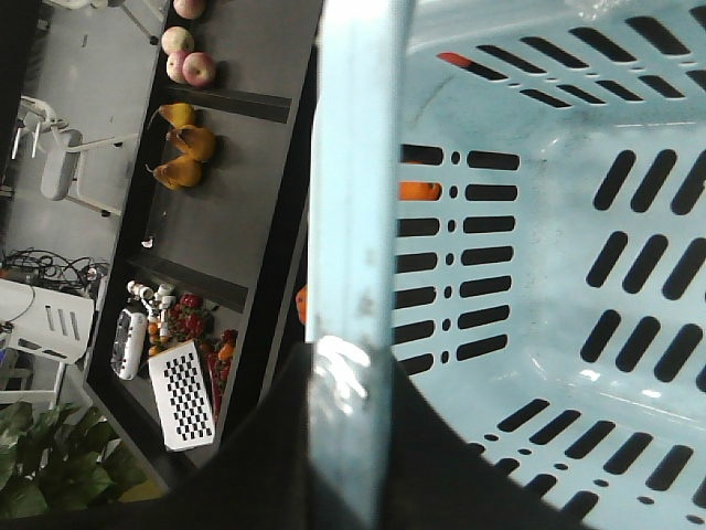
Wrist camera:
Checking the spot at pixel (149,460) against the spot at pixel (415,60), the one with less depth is the spot at pixel (415,60).
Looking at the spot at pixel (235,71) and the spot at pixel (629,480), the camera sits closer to the spot at pixel (629,480).
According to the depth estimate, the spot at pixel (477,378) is 297mm from the camera.
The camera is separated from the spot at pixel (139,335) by 1339mm.
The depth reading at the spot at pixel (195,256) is 1272mm.
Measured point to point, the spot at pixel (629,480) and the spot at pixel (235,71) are 1192mm apart.
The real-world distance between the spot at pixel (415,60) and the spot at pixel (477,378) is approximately 174mm.
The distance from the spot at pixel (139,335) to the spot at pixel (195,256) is 256mm.
